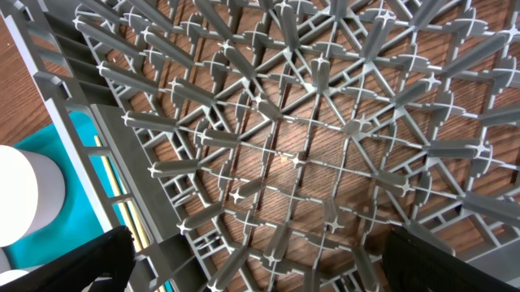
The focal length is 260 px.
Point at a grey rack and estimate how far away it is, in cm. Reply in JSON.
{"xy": [85, 92], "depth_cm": 27.8}
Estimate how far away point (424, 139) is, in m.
0.238
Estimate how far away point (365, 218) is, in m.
0.235
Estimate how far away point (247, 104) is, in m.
0.285
